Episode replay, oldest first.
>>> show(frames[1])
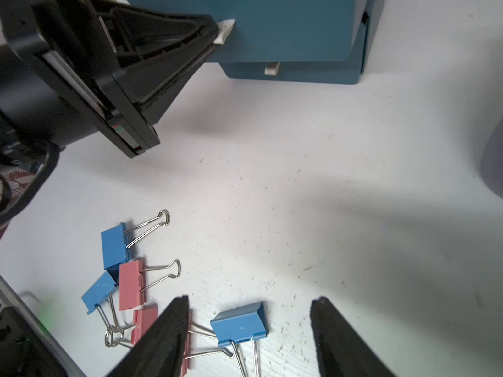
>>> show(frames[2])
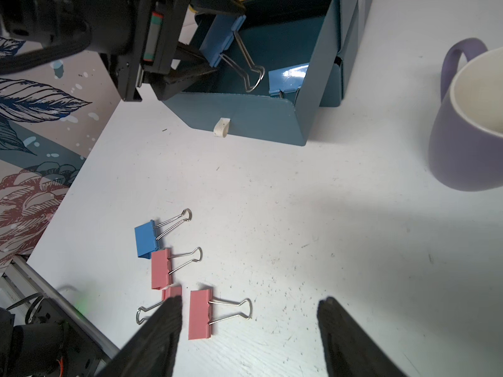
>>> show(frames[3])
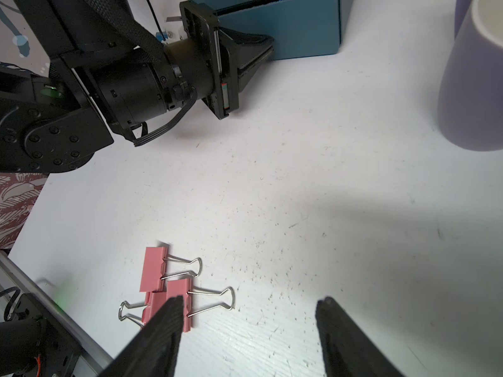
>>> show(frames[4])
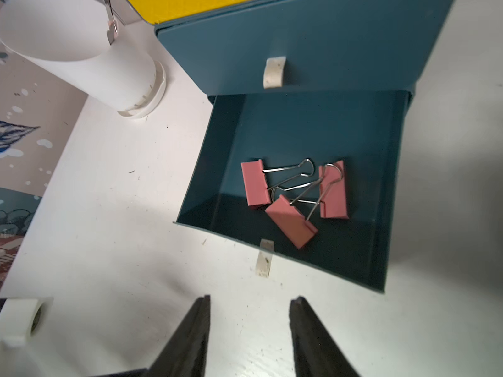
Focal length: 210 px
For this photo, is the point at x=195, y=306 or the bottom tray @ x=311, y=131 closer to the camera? the point at x=195, y=306
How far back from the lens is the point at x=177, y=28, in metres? around 0.149 m
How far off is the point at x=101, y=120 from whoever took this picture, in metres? around 0.439 m
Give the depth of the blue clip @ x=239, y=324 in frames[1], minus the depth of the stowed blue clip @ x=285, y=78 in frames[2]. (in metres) -0.053 m
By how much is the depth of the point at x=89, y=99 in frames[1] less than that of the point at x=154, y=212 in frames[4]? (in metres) 0.194 m
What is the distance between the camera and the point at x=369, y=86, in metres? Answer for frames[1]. around 0.239 m
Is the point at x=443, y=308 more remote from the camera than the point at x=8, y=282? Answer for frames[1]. no
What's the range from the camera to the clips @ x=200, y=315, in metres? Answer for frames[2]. around 0.267 m
